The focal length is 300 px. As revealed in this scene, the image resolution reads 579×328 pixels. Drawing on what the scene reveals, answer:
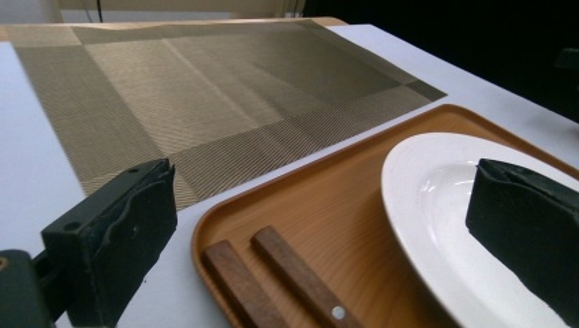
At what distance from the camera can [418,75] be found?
1.556ft

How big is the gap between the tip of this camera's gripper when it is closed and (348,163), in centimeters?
15.0

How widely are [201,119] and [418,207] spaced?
0.623 feet

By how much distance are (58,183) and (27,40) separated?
21.6 cm

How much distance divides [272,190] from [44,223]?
13.3cm

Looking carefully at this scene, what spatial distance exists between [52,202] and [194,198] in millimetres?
80

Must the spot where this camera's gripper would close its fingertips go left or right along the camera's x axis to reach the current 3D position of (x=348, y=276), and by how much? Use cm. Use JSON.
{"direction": "right", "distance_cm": 2.5}

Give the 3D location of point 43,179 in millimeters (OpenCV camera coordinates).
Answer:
(-154, 10, 183)

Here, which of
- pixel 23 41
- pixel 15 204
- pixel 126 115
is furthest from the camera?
pixel 23 41

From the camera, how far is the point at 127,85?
279 mm

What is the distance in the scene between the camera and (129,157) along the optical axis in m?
0.212

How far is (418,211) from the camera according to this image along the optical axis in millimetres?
189

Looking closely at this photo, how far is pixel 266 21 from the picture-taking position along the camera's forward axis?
55.3 cm

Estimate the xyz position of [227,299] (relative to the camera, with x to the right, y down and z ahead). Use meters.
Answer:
(-0.030, 0.066, 0.143)

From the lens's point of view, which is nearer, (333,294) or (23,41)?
(333,294)

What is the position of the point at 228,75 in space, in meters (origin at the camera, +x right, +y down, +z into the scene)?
(-0.069, -0.100, 0.337)

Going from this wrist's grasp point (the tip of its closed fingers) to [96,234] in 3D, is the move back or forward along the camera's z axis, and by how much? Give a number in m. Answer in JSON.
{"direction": "back", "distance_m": 0.054}

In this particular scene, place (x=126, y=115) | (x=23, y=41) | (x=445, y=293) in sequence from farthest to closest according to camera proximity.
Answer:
(x=23, y=41), (x=126, y=115), (x=445, y=293)

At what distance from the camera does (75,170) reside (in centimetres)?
19.4

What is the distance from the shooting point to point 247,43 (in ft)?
1.384

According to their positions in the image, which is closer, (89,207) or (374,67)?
(89,207)

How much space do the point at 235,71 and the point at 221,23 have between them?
0.531ft

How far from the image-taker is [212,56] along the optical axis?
363mm

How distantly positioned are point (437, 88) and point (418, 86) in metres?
0.039

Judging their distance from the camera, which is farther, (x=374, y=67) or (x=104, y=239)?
(x=374, y=67)

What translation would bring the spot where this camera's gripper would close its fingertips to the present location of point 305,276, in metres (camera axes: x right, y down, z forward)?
(-0.001, 0.058, 0.046)

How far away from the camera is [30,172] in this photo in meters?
0.185
